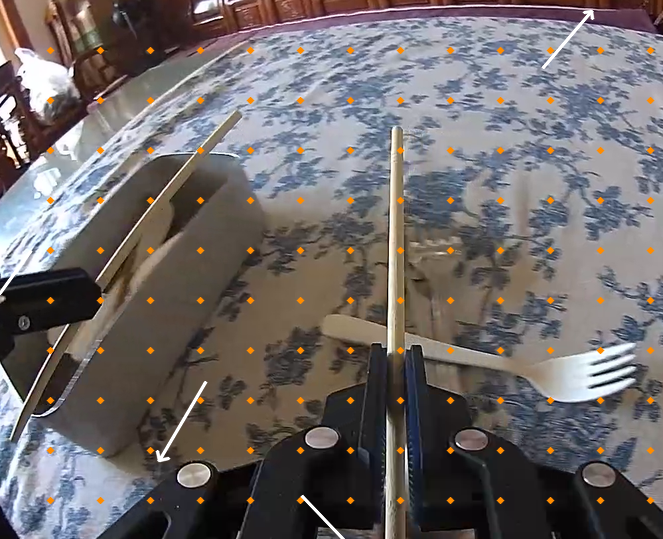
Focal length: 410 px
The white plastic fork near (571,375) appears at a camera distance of 153 millimeters.
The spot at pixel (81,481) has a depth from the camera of 190 millimeters.
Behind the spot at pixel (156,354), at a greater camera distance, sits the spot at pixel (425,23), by 330 millimeters.
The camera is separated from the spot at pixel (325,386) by 193 millimeters.
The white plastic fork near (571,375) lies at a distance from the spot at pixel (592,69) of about 368 millimeters.
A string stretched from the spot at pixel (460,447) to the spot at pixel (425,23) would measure 642 millimeters.
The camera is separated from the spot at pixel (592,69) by 337 millimeters.
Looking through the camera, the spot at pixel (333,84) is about 446 millimeters away.
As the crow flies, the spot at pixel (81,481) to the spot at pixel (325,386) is 168 millimeters.
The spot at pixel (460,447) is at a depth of 75 millimeters.
